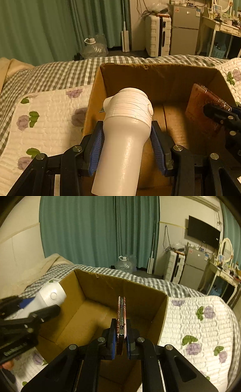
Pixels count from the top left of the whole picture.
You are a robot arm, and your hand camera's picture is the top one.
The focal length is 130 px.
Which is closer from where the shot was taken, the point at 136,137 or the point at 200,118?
the point at 136,137

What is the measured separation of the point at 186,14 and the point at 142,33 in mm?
789

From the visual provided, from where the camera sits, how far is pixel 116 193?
0.07 m

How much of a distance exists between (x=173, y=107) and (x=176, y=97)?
0.97 inches

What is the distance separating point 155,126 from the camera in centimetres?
10.4

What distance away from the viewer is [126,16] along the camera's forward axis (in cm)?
165.1

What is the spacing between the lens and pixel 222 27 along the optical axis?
1.08 meters

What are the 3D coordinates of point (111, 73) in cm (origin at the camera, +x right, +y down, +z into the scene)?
(-1.4, -3.8, 19.8)

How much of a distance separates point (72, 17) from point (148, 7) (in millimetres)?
1180

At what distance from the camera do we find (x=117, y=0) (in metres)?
1.50

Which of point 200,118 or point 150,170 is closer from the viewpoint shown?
point 200,118

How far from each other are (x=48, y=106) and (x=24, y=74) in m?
0.29

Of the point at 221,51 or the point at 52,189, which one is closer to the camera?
the point at 52,189

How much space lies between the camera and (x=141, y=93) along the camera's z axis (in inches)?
4.60

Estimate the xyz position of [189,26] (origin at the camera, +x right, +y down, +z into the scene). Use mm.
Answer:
(894, -932, 1282)

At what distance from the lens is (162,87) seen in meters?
0.23

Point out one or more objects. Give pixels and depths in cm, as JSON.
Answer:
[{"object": "quilt", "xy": [48, 128], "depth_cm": 24.3}, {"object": "flat case", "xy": [195, 104], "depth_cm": 17.0}, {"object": "bottle", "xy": [125, 136], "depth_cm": 9.1}, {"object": "curtains", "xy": [48, 1], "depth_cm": 99.5}, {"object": "cardboard box", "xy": [158, 77], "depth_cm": 20.5}, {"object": "sheet", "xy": [57, 74], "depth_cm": 37.0}]

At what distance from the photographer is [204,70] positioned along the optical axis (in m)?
0.19
